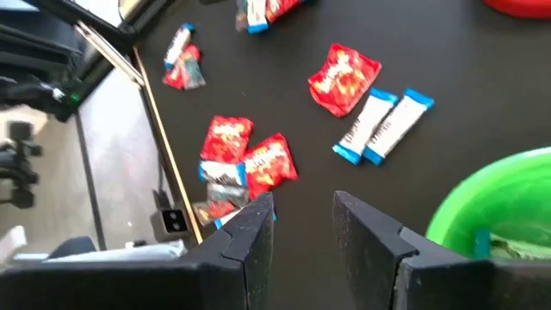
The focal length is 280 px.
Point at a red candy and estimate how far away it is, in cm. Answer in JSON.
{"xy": [345, 77], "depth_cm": 36.3}
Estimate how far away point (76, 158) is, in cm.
223.2
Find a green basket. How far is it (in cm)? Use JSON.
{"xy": [498, 201], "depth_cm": 25.6}
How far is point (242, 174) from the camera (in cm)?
40.6
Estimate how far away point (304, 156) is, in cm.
38.4
